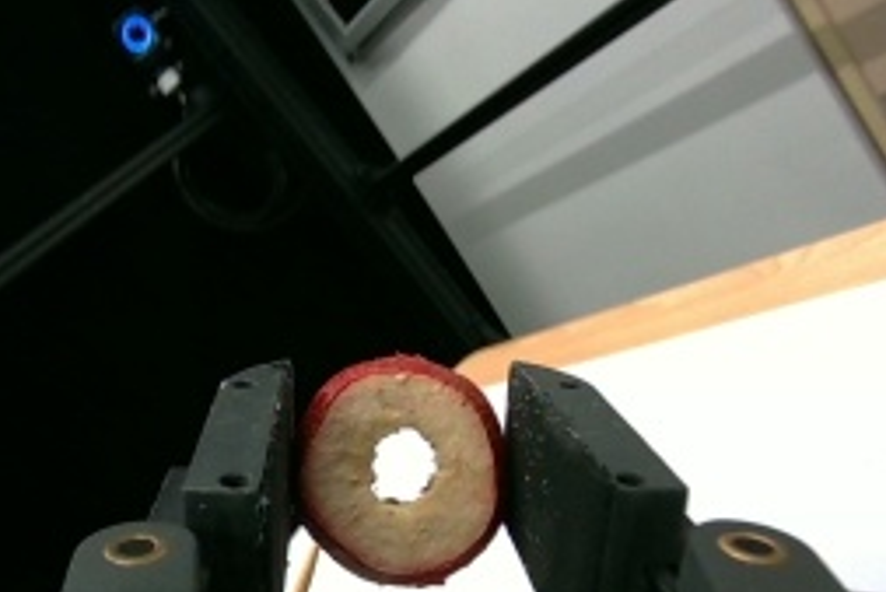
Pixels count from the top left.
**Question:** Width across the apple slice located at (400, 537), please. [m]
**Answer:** 0.028

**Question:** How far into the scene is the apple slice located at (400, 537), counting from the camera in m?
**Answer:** 0.105

